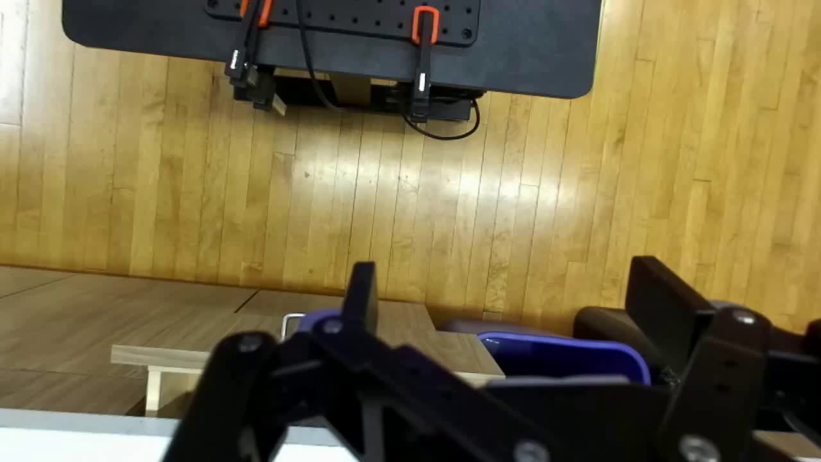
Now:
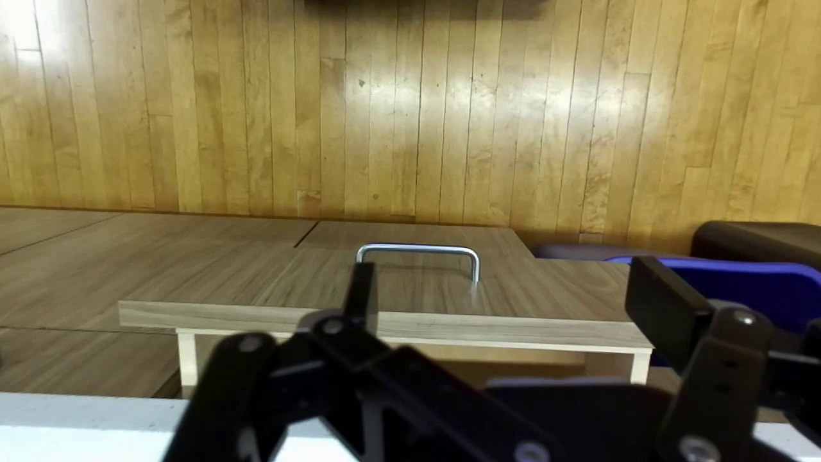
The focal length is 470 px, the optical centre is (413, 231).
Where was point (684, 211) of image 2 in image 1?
[567, 297]
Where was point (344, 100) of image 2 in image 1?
[290, 188]
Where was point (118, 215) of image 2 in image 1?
[71, 275]
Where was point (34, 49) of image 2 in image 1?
[15, 123]
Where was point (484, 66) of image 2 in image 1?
[409, 169]
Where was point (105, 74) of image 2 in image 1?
[78, 150]
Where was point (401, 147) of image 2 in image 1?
[336, 230]
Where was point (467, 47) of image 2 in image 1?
[396, 154]
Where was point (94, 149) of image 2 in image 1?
[56, 214]
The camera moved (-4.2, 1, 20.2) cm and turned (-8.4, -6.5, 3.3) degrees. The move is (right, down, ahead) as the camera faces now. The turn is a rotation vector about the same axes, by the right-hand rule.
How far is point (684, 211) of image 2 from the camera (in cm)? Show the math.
Match in image 1: (567, 297)
Lens distortion: small
Corrected for the turn = (567, 297) rotated by (8.4, 6.5, -3.3) degrees = (629, 218)
Parallax in x = 629 - 684 = -55 px
Pixels from centre = 629 - 413 = 216 px
Depth = (focal length * move right - pixels from centre * move ahead) / parallax = (470 * (-4.2) - 216 * 20.2) / (-55) = (-1974 - 4363.2) / (-55) = -6337.2 / (-55) = 115.2 cm
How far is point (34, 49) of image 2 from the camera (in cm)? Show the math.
Match in image 1: (15, 123)
Lens distortion: small
Corrected for the turn = (15, 123) rotated by (8.4, 6.5, -3.3) degrees = (79, 81)
Parallax in x = 79 - 34 = 45 px
Pixels from centre = 79 - 413 = -334 px
Depth = (focal length * move right - pixels from centre * move ahead) / parallax = (470 * (-4.2) - (-334) * 20.2) / 45 = (-1974 - (-6746.8)) / 45 = 4772.8 / 45 = 106.1 cm
